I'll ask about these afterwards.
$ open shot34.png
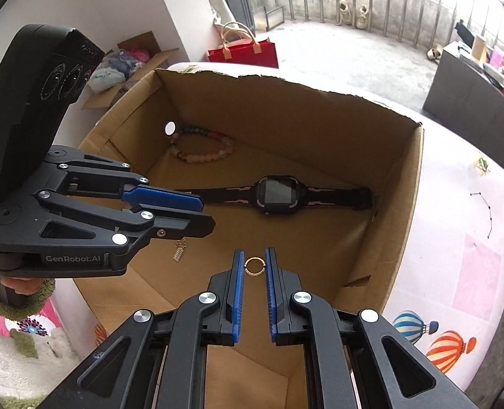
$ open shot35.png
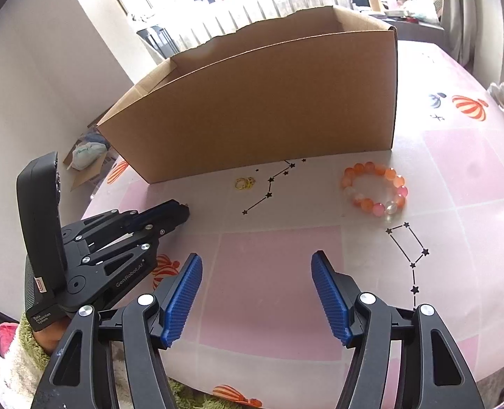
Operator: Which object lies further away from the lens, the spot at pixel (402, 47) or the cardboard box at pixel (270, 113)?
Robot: That's the spot at pixel (402, 47).
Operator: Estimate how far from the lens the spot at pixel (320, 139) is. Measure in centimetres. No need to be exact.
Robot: Roughly 19 cm.
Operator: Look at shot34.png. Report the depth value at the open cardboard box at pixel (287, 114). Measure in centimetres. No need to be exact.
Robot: It's roughly 19 cm from the lens.
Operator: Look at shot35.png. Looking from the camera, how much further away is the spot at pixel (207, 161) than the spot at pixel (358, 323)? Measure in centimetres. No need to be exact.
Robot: That's about 17 cm.
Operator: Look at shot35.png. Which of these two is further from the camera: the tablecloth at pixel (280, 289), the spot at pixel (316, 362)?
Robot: The tablecloth at pixel (280, 289) lies farther out.
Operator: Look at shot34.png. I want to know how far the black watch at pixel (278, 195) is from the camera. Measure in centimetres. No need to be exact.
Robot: Close to 23 cm.
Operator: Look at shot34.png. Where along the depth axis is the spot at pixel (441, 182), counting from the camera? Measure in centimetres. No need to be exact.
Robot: Maybe 21 cm.
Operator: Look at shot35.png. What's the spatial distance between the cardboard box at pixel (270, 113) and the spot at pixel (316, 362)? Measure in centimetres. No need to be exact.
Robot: It's about 19 cm.
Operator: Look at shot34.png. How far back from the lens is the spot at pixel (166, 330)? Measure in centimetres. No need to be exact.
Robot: I'd say 7 cm.
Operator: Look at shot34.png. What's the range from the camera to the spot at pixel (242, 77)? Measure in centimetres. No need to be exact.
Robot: The camera is 18 cm from the spot at pixel (242, 77).
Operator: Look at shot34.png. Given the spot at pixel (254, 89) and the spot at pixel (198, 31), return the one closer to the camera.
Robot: Closer: the spot at pixel (254, 89)
